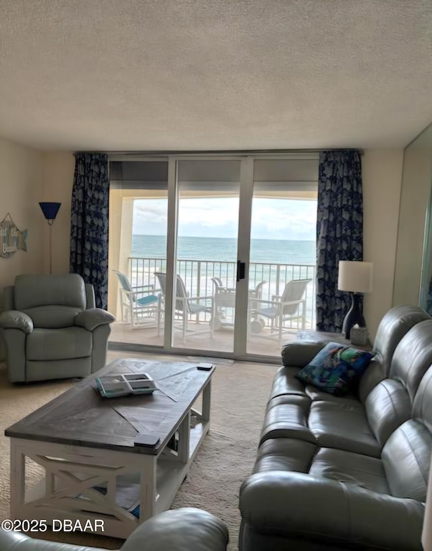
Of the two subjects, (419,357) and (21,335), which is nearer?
(419,357)

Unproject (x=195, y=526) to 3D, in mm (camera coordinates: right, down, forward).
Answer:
(-54, 657, 1130)

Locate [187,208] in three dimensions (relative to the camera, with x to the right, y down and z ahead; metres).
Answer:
(-0.33, -0.78, 5.00)

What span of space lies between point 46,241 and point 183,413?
3.74 m

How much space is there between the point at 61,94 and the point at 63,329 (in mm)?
2083

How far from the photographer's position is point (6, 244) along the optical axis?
14.8 feet

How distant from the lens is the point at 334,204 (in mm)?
4473

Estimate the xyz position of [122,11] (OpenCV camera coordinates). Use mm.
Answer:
(-397, -1119, 1830)

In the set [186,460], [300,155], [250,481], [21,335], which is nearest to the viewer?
[250,481]

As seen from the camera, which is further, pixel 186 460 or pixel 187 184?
pixel 187 184

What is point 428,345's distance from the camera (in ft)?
6.58

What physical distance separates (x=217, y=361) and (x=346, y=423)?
2670 mm

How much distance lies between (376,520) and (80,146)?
4.55 metres

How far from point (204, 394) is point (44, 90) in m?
2.31

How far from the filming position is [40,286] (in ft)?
14.4

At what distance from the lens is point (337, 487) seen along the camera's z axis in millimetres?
1310

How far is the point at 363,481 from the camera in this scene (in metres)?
1.69

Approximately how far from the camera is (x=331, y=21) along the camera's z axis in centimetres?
186

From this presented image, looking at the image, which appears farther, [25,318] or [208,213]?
[208,213]

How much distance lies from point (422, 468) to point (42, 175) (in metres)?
4.98

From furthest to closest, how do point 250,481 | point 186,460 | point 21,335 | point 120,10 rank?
point 21,335 → point 186,460 → point 120,10 → point 250,481

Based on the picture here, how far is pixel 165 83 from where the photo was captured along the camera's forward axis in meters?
2.65

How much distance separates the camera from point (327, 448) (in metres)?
1.95
